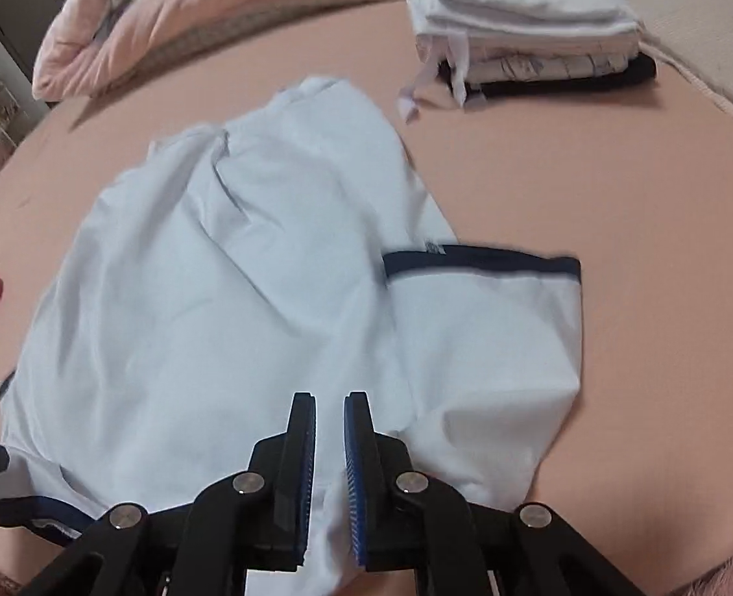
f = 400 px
> Tell me if the spot at pixel (x=566, y=282) is beyond 40cm from the camera.
A. Yes
B. No
B
> So how far is the spot at pixel (x=566, y=282) from the spot at pixel (x=128, y=173)?
A. 194cm
B. 91cm
C. 416cm
D. 42cm
D
> how far is it the spot at pixel (x=438, y=354) to the spot at pixel (x=346, y=110)
A. 113cm
B. 42cm
C. 25cm
D. 69cm
C
> How far away from the viewer does the spot at pixel (x=128, y=173) sit?
A. 36cm
B. 167cm
C. 78cm
A
> what is distance between the spot at pixel (x=551, y=317) and the spot at pixel (x=123, y=302)
A. 53cm
B. 29cm
B
> How much distance separates the camera from the spot at pixel (x=215, y=272)?
A. 26cm
B. 58cm
C. 39cm
D. 88cm
A
> What's the depth of the spot at pixel (x=346, y=110) in this frame?
A. 33cm
B. 52cm
A
> Which is at a greater distance from the camera, the spot at pixel (x=123, y=302) or the spot at pixel (x=551, y=317)?
A. the spot at pixel (x=123, y=302)
B. the spot at pixel (x=551, y=317)
A
